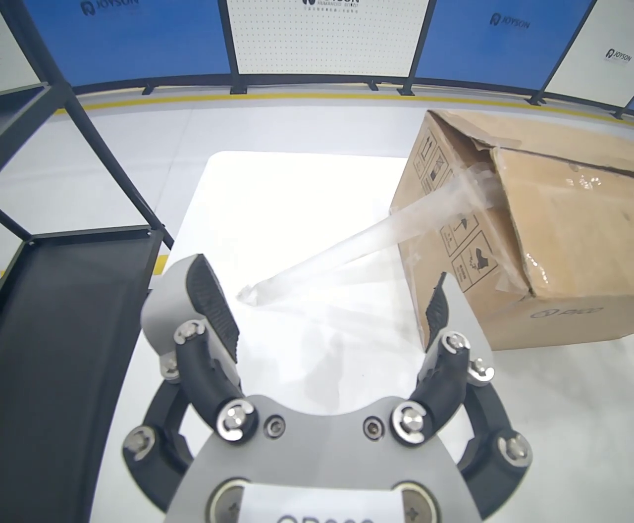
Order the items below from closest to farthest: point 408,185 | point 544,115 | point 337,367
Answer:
point 337,367 → point 408,185 → point 544,115

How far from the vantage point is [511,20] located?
156.9cm

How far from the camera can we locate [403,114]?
1834 mm

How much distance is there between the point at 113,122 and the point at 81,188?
0.689 meters

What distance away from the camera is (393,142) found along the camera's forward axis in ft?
5.260

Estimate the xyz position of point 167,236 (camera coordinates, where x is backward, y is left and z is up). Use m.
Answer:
(-0.626, 0.419, 0.067)

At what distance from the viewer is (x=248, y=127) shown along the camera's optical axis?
1603mm

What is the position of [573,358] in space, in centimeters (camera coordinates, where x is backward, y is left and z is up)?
(-27.0, -31.5, -12.2)

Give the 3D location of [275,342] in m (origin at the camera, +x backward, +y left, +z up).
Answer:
(-0.272, 0.053, -0.094)

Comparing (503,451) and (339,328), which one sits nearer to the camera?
(503,451)

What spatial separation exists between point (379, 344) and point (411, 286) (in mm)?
89

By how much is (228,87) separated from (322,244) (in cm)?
220.6

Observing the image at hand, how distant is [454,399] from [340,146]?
1.682 meters

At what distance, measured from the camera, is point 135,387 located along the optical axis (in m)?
0.235

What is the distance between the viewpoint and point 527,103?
2119 mm

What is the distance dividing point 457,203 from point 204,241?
323 millimetres

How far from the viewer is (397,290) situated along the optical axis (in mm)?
316

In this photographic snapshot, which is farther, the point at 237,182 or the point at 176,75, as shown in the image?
the point at 176,75

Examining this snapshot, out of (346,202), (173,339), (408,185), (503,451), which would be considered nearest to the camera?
(503,451)

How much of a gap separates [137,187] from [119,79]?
1.185 m

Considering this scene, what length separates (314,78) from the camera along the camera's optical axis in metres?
1.896

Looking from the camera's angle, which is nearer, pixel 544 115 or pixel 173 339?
pixel 173 339

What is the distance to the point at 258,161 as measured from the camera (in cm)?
45.2
